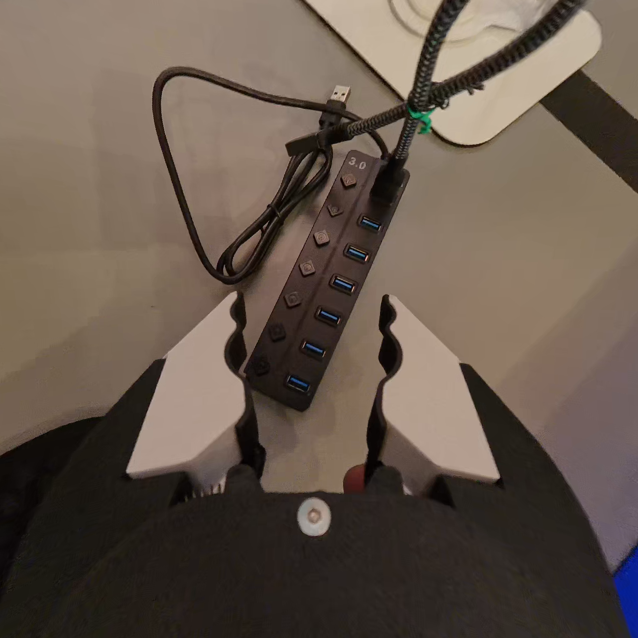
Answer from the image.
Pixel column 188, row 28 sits 23 cm from the camera.
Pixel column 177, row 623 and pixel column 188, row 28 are 35 cm apart.
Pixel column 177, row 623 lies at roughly 4 cm from the camera.
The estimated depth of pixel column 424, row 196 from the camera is 21 cm.
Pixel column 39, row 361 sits 18 cm from the camera.
